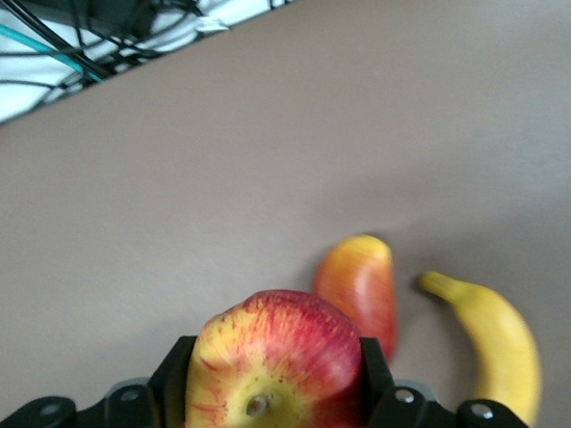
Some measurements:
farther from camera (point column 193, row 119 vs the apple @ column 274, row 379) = Point column 193, row 119.
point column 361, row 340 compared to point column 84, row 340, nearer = Point column 361, row 340.
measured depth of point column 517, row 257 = 0.323 m.
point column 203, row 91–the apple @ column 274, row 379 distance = 0.293 m.
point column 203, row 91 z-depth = 0.364 m.
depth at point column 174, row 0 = 0.367 m.
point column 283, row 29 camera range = 0.359 m.
